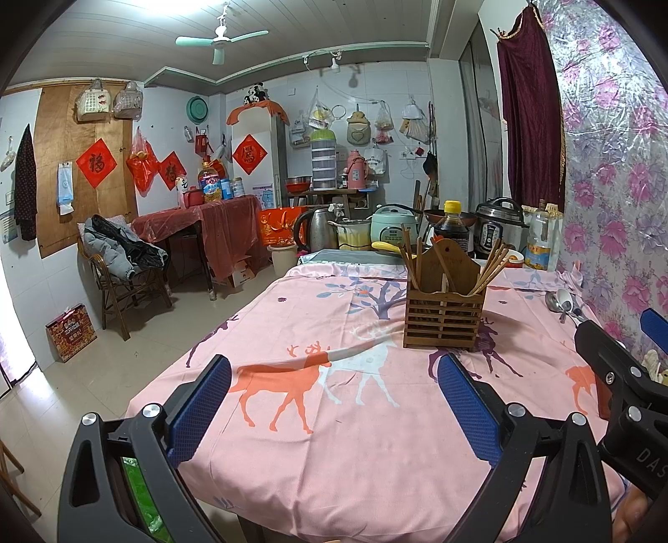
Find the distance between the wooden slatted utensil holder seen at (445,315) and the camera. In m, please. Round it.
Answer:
0.4
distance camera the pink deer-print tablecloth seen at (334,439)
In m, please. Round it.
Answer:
0.3
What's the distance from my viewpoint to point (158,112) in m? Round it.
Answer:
1.7
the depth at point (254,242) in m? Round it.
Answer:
2.3
